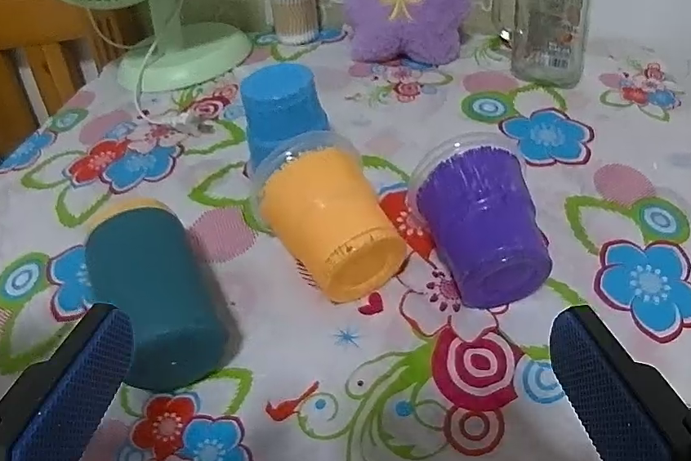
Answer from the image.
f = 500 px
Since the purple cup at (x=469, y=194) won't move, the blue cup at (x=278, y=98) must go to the right in the image to meet it.
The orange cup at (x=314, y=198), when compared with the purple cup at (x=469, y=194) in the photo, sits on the left.
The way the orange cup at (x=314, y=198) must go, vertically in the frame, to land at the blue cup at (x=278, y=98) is up.
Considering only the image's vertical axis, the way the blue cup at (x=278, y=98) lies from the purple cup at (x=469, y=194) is up.
